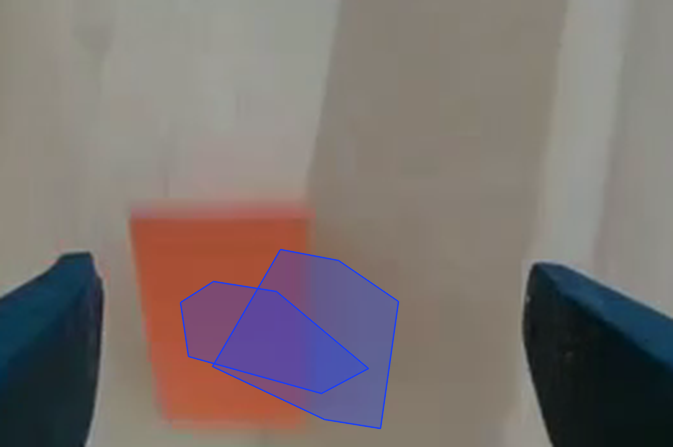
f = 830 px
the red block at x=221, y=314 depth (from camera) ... 6 inches.
